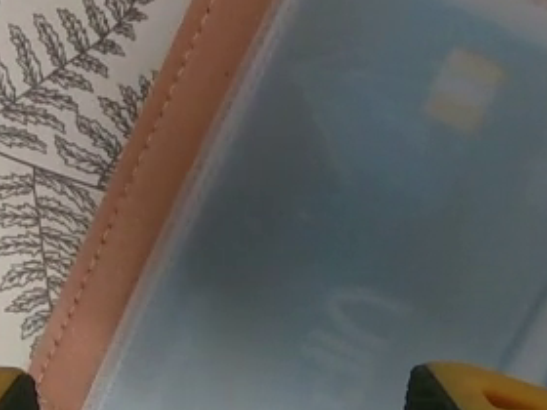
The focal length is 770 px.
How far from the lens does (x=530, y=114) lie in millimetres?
115

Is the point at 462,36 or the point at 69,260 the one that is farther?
the point at 69,260

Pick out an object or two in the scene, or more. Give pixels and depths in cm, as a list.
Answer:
- pale-blue credit card [374, 204]: 11.9 cm
- open card holder [170, 145]: 12.1 cm

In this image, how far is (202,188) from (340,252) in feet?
0.078

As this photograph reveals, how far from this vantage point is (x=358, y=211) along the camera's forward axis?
120mm

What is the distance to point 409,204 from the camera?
0.119 m

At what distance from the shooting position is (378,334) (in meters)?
0.124

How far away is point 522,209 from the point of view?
0.387ft

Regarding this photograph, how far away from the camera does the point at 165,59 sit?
120 millimetres

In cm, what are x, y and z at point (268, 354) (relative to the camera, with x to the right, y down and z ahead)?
(-0.1, 2.3, 12.5)

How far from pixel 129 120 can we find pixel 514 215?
0.062 m

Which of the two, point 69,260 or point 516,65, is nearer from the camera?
point 516,65

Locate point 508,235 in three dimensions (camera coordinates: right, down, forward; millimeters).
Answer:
(35, 4, 119)

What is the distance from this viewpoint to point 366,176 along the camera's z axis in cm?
11.8

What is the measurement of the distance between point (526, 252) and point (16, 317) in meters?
0.086

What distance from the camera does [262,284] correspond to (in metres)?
0.123
